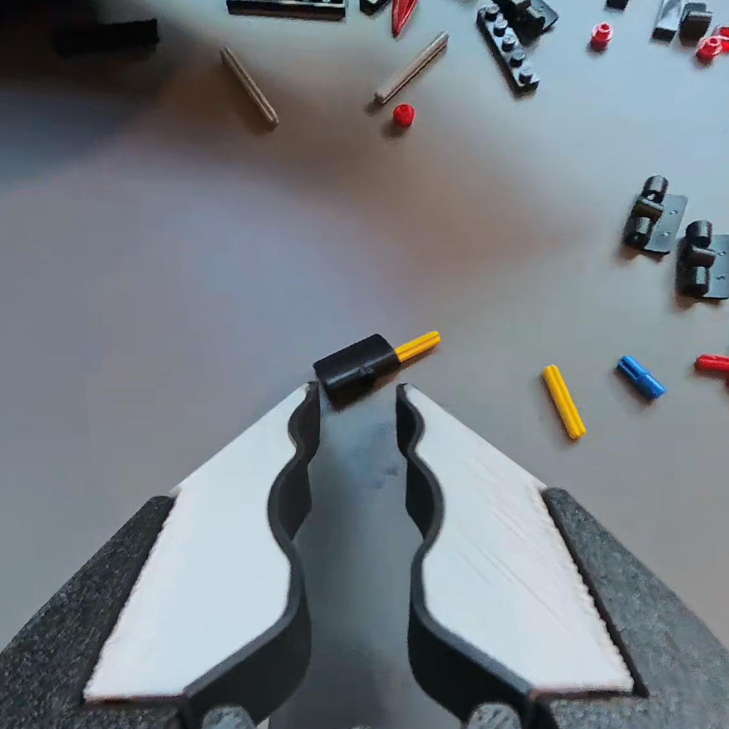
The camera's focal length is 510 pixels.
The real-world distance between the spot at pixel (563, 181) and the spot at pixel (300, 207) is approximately 9.2 cm.
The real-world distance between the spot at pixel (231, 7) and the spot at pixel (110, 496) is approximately 19.6 cm.
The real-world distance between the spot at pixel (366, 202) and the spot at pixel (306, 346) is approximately 5.8 cm.
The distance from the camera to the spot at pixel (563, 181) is 19.2 cm.
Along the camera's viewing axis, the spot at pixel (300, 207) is 19.1 cm out.
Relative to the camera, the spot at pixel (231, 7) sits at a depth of 22.8 cm.
